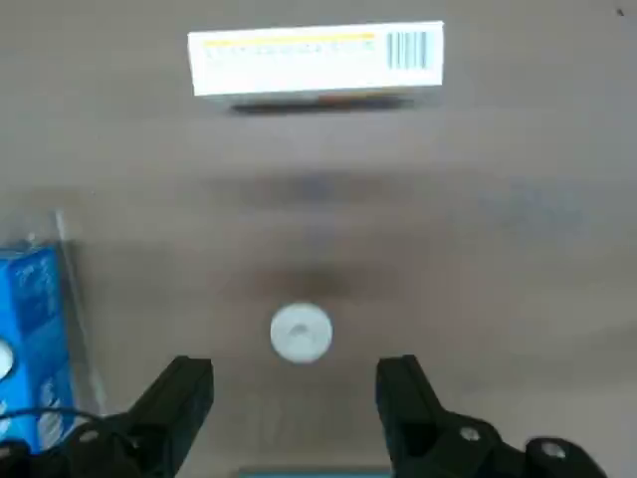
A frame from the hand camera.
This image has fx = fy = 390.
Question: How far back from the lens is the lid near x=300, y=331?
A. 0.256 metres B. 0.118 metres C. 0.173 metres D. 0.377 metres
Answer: D. 0.377 metres

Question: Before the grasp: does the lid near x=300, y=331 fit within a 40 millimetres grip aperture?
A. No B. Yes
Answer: A. No

